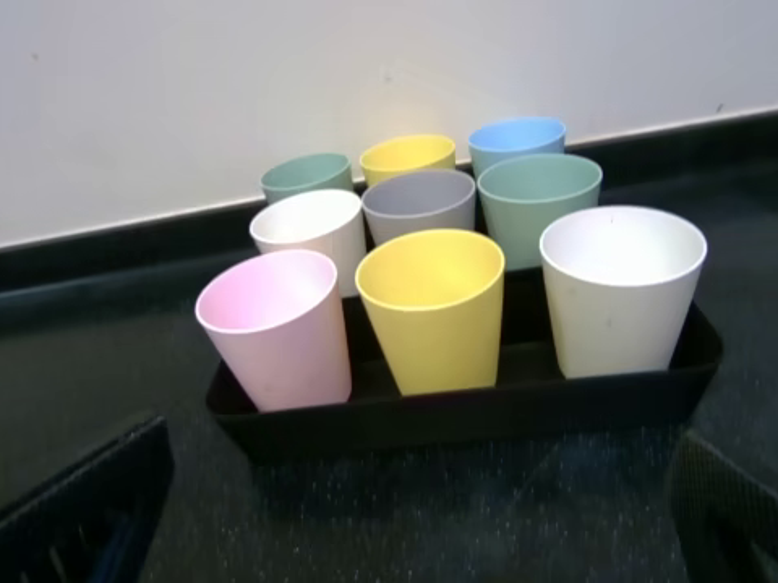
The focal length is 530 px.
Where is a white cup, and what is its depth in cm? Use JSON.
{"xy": [621, 251], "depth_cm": 28.3}
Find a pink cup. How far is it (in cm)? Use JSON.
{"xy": [268, 308], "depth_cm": 30.0}
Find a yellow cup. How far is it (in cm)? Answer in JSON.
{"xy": [430, 276], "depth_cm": 30.0}
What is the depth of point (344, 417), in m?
0.26
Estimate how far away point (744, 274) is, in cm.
35.1
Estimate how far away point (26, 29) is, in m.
0.41
